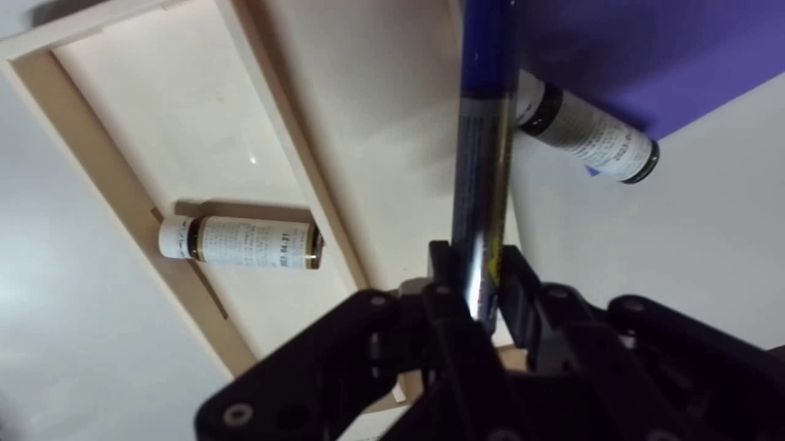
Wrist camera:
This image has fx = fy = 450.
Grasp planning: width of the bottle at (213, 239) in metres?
0.023 m
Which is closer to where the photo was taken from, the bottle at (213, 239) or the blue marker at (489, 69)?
the blue marker
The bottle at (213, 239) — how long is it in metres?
0.079 m
